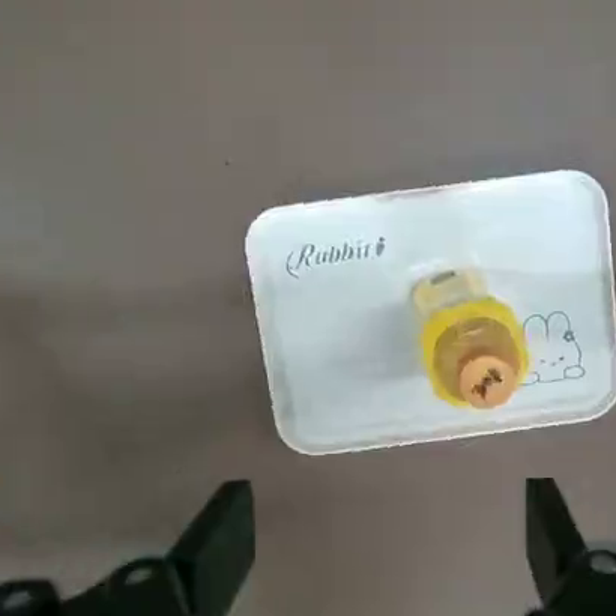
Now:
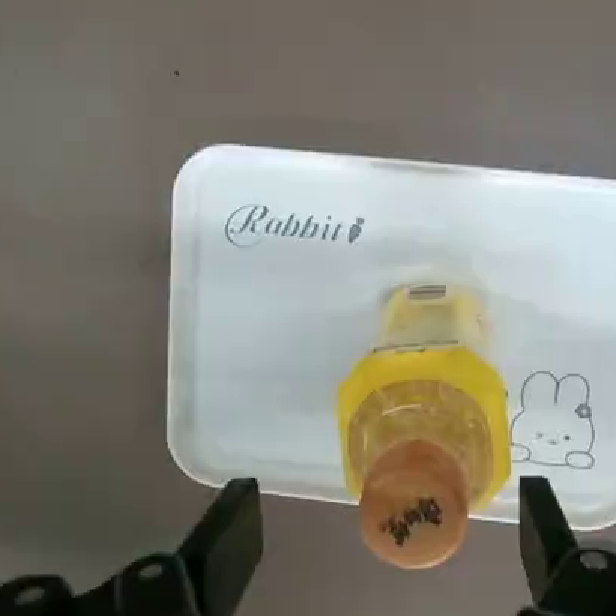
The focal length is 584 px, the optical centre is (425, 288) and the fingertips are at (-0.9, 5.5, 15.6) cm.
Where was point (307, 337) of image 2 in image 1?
[362, 331]
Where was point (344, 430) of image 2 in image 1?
[430, 358]
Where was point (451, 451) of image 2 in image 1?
[500, 349]
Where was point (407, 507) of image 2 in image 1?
[484, 376]
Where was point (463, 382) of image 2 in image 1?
[495, 315]
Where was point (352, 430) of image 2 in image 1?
[436, 353]
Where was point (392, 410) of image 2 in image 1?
[460, 336]
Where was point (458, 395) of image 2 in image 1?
[495, 323]
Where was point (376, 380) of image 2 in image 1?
[443, 325]
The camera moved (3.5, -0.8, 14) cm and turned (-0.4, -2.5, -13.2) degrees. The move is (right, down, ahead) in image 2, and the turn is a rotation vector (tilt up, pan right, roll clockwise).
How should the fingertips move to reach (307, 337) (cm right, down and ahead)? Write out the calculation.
In image 1: (362, 331)
Lens distortion: small
Corrected for the turn = (362, 331) rotated by (0.4, 2.5, 13.2) degrees = (380, 314)
Shift in x = 380 − 307 = 73 px
Pixels from centre = 380 − 425 = -45 px
Depth = (focal length × move right − pixels from centre × move ahead) ÷ shift = (584 × 3.5 − (-45) × 14) ÷ 73 = (2044 − (-630)) ÷ 73 = 2674 ÷ 73 = 36.6 cm
Right of the camera = (x − centre x) × depth ÷ focal length = (307 − 425) × 36.6 ÷ 584 = -7.4 cm
Down from the camera = (y − centre y) × depth ÷ focal length = (337 − 288) × 36.6 ÷ 584 = 3.1 cm
Offset = (right, down, depth) − fingertips = (-7.4, 3.1, 36.6) − (-0.9, 5.5, 15.6) = (-6.5, -2.4, 21.0) cm
Is that point where the fingertips would close? no
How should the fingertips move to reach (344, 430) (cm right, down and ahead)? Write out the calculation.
In image 1: (430, 358)
Lens distortion: small
Corrected for the turn = (430, 358) rotated by (0.4, 2.5, 13.2) degrees = (440, 356)
Shift in x = 440 − 344 = 96 px
Pixels from centre = 440 − 425 = 15 px
Depth = (focal length × move right − pixels from centre × move ahead) ÷ shift = (584 × 3.5 − 15 × 14) ÷ 96 = (2044 − 210) ÷ 96 = 1834 ÷ 96 = 19.1 cm
Right of the camera = (x − centre x) × depth ÷ focal length = (344 − 425) × 19.1 ÷ 584 = -2.6 cm
Down from the camera = (y − centre y) × depth ÷ focal length = (430 − 288) × 19.1 ÷ 584 = 4.6 cm
Offset = (right, down, depth) − fingertips = (-2.6, 4.6, 19.1) − (-0.9, 5.5, 15.6) = (-1.7, -0.9, 3.5) cm
Is that point where the fingertips would close? no
